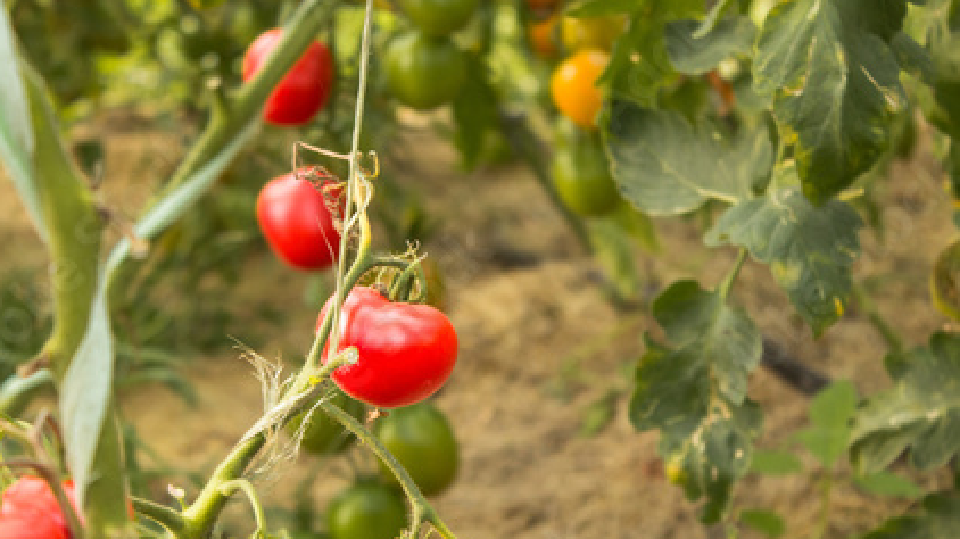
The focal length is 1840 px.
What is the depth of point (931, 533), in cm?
108.7
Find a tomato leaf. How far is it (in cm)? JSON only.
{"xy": [699, 392], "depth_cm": 105.6}
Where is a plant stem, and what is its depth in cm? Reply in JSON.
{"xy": [817, 533], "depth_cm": 136.9}
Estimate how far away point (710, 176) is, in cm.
106.5
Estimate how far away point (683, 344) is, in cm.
106.1
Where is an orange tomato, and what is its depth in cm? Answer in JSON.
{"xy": [578, 87], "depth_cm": 126.7}
